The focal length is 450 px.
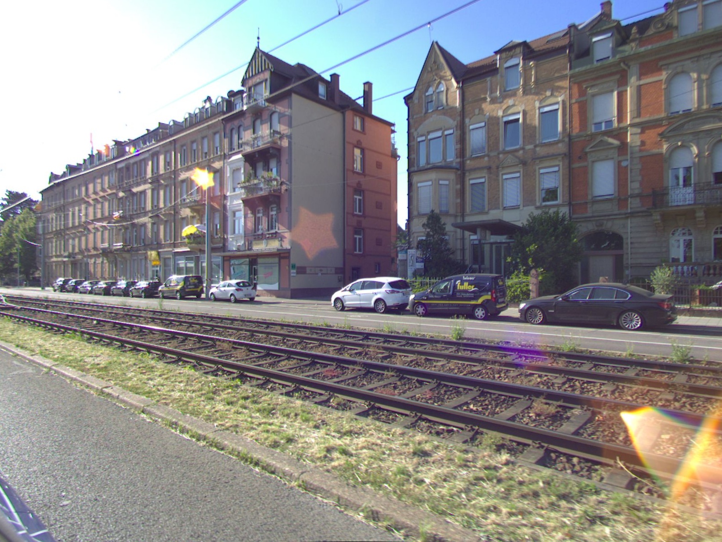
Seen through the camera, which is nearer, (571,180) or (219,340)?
(219,340)

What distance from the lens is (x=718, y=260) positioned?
21432 mm

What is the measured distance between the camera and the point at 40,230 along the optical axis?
77.4 metres

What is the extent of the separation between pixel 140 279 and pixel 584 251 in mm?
45764

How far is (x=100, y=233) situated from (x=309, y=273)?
127ft

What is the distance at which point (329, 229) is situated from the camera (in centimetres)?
3618

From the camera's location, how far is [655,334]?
13.7 metres

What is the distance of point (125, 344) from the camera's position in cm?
1007

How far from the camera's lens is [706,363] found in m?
7.69

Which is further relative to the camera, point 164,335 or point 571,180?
point 571,180

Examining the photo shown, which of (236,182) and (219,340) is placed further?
(236,182)

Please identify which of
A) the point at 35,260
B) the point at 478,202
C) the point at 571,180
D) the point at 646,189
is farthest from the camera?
the point at 35,260

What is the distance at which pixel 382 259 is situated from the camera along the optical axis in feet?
134

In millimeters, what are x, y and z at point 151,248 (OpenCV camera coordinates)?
(-22434, -2347, 48147)

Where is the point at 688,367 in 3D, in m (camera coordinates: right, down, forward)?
(5.12, 1.47, 7.07)

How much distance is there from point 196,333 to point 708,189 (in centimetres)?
2360

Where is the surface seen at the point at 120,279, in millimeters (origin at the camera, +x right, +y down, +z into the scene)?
(-29191, 999, 54609)

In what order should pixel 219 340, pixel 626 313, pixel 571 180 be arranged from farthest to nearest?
pixel 571 180 → pixel 626 313 → pixel 219 340

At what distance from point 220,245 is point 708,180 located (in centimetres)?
3409

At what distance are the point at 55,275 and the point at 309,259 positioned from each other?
5784cm

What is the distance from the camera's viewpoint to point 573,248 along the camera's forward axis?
22554 mm

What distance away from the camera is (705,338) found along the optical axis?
12.8 m

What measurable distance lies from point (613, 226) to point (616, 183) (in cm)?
231
